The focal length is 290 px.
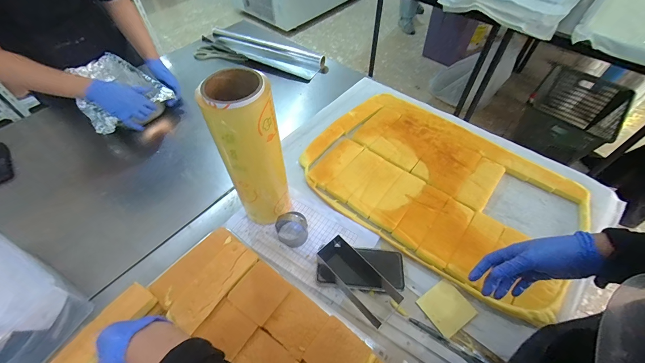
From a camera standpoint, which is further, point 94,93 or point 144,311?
point 94,93

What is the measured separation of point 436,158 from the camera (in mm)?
672

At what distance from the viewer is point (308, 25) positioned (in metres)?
2.195

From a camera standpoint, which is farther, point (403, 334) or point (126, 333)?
point (403, 334)

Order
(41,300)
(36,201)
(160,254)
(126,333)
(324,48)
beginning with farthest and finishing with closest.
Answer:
(324,48) > (36,201) > (160,254) > (41,300) > (126,333)

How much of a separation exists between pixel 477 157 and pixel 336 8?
197.2 centimetres

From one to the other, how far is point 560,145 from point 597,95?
0.443 meters

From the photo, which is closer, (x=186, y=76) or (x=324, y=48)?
(x=186, y=76)

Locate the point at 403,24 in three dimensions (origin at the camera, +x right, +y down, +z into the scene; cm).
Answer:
(60.8, -117.7, 214.4)

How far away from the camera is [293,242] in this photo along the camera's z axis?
1.881 feet

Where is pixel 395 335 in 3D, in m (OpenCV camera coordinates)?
(0.123, 0.261, 0.484)

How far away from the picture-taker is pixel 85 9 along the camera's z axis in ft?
2.499

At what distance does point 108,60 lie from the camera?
0.846 m

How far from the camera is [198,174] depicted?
681 millimetres

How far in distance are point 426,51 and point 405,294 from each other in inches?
82.66

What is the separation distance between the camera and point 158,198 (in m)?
0.653

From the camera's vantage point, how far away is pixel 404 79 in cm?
190.0

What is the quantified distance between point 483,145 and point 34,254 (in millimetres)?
974

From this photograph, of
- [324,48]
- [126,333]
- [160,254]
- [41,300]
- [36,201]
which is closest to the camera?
[126,333]

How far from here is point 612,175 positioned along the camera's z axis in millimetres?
1357

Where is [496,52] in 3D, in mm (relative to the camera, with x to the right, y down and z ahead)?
(810, -599, 1328)

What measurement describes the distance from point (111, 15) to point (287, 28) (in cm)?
161.7

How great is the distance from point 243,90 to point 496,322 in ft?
1.851
